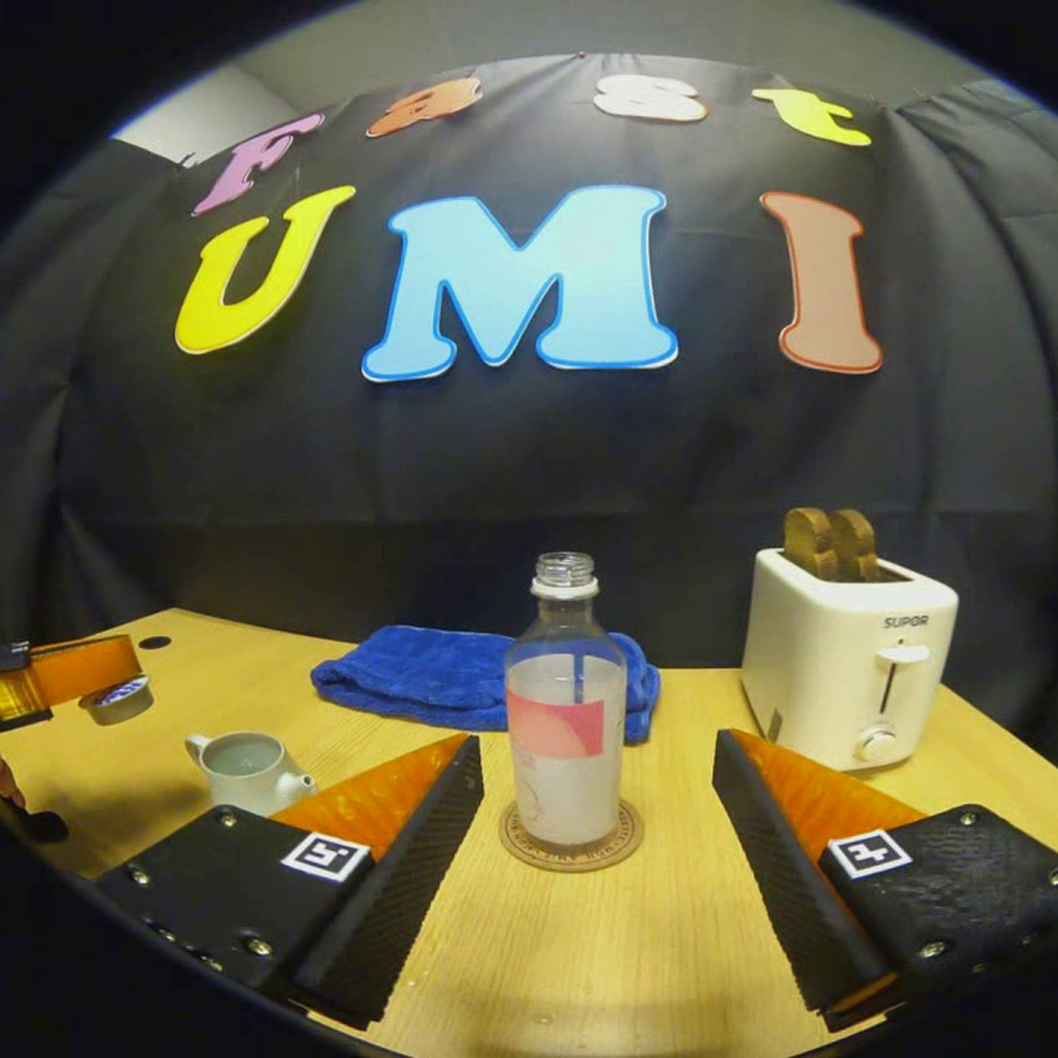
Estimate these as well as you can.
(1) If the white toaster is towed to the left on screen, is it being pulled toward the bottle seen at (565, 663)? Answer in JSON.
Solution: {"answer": "yes"}
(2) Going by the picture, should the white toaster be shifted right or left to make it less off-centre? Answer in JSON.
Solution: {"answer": "left"}
